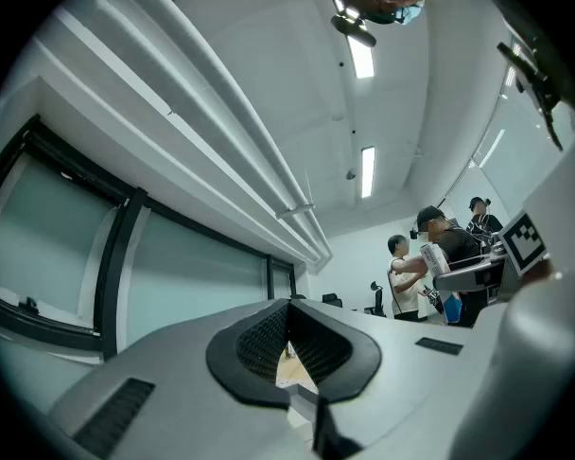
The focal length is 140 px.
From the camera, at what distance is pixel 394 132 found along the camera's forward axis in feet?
6.464

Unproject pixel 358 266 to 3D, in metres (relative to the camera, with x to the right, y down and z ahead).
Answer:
(1.758, 0.906, 3.246)

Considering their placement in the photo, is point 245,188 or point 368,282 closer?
point 245,188

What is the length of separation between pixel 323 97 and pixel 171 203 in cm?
214.0

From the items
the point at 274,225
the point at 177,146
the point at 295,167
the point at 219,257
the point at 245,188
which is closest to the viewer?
the point at 177,146

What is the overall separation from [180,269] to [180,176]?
0.675 meters

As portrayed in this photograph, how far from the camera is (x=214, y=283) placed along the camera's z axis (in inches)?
46.72

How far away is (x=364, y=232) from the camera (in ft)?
11.398

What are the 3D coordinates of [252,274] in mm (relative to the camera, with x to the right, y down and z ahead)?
(-450, 573, 1743)

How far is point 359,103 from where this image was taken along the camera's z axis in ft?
5.202

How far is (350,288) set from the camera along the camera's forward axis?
315.0cm

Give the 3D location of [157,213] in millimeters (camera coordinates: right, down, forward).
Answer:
(-947, -117, 825)

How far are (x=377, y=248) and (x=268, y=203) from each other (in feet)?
10.316

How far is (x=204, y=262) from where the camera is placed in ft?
3.776

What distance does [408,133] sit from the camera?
1948mm

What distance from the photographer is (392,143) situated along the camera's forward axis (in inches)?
85.66

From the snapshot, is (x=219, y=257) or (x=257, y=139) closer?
(x=257, y=139)

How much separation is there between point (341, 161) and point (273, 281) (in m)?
2.463

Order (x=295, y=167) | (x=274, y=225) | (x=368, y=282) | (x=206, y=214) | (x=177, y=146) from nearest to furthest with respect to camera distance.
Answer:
(x=177, y=146)
(x=206, y=214)
(x=274, y=225)
(x=295, y=167)
(x=368, y=282)

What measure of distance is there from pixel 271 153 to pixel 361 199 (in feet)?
12.308

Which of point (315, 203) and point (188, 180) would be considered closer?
point (188, 180)

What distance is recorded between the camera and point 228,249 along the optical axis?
1469 mm

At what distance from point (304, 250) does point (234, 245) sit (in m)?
1.608
